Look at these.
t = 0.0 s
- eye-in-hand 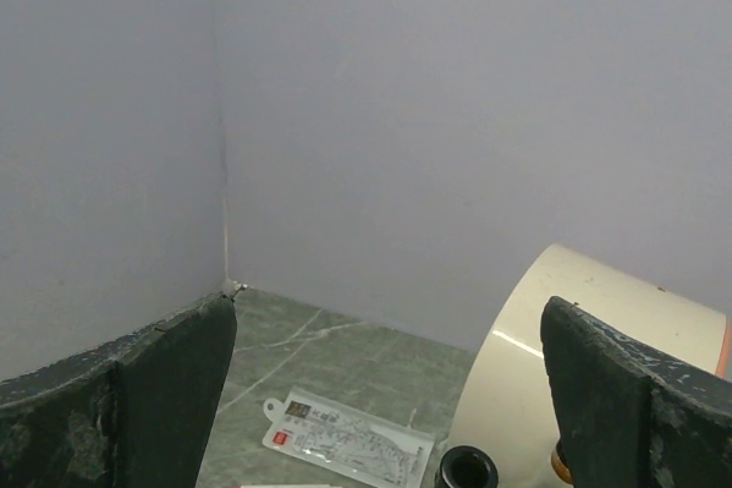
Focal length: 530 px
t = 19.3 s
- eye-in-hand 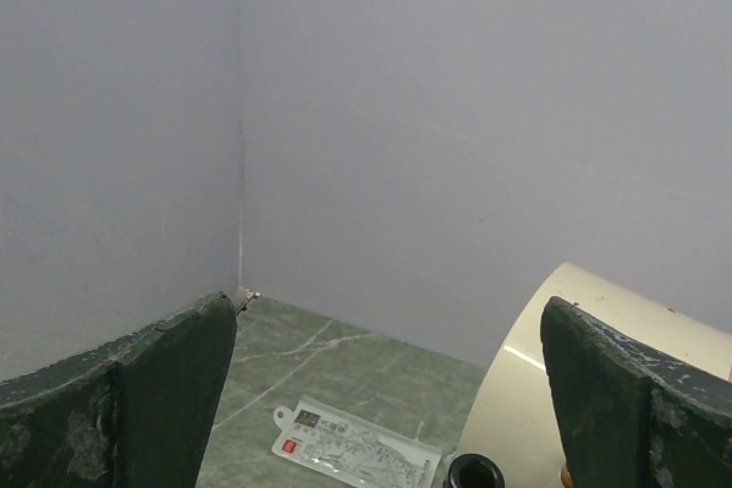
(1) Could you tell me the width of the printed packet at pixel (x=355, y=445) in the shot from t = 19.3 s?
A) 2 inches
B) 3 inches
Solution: B) 3 inches
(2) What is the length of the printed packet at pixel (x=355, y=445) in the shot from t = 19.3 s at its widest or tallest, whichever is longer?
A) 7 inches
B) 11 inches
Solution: A) 7 inches
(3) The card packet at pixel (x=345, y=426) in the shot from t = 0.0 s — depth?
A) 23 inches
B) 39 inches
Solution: A) 23 inches
